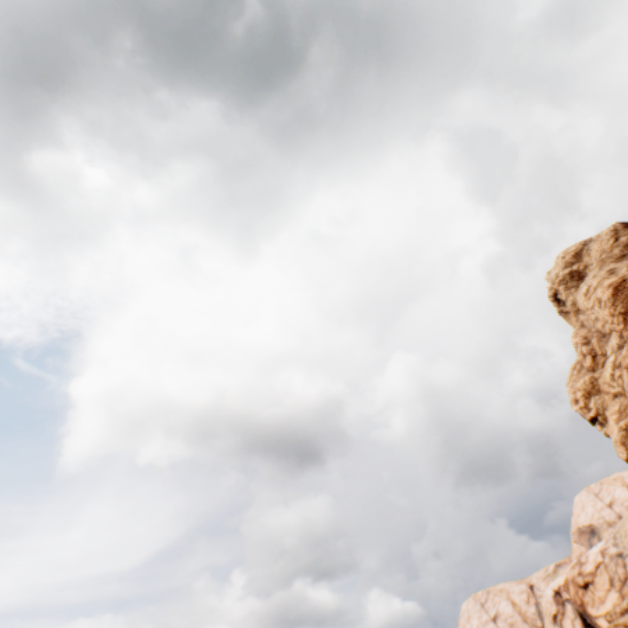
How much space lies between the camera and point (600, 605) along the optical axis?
262 ft

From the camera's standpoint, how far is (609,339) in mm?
25004

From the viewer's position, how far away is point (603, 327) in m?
25.3

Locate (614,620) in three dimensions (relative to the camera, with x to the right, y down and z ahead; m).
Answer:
(49.54, 48.45, 72.85)

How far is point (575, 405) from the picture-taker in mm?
27615

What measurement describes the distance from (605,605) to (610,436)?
78.2 metres

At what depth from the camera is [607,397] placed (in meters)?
24.8

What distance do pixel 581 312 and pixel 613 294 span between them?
872 centimetres

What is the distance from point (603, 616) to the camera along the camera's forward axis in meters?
74.5

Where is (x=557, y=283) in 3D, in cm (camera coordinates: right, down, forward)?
(2069, -273, 3494)

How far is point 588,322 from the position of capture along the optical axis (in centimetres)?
2829

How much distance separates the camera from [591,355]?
26.2 m

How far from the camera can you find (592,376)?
85.3ft

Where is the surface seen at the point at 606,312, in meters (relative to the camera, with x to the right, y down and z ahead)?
(15.55, -0.19, 21.92)
